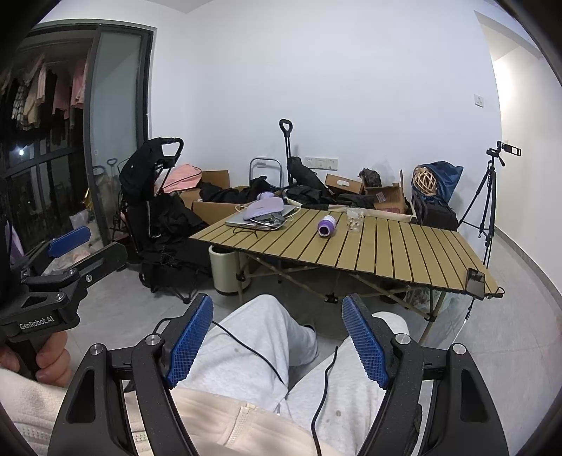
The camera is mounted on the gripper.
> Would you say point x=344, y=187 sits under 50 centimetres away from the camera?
no
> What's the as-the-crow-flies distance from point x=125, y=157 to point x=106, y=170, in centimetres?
21.7
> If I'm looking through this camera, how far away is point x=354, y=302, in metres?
0.109
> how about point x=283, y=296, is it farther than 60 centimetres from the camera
yes
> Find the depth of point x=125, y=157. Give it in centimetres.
148.2
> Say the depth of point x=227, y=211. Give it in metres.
1.245
